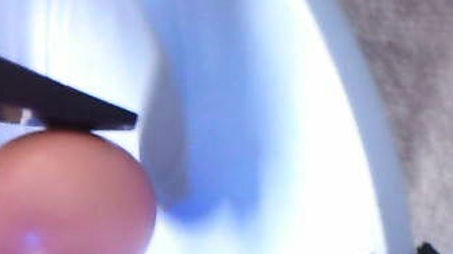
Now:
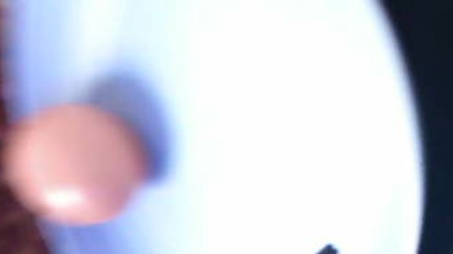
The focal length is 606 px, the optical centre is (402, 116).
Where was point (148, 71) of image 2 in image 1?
out of view
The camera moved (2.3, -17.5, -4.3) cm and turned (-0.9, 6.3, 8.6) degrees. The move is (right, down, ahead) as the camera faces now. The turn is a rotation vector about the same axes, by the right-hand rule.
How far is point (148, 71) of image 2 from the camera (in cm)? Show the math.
In image 1: out of view, so can't triangulate
Estimated depth: about 24.5 cm
